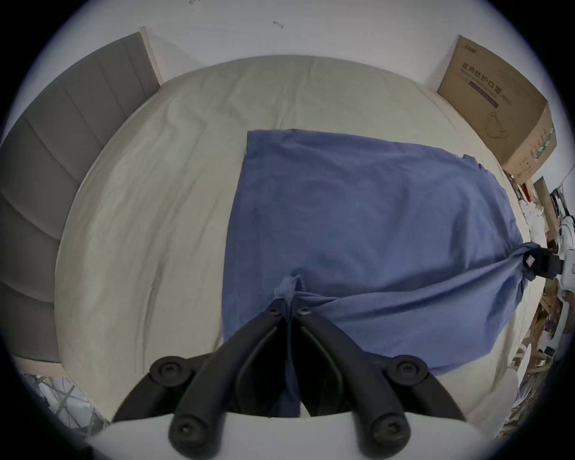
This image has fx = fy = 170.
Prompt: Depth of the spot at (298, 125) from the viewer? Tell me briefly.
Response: Close to 220 millimetres.

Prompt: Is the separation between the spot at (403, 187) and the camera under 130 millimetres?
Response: no

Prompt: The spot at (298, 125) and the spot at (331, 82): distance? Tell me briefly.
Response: approx 247 millimetres

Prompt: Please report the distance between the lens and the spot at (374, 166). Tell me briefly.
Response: It's about 188 millimetres away.

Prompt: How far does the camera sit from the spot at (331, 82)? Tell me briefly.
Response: About 308 millimetres from the camera.

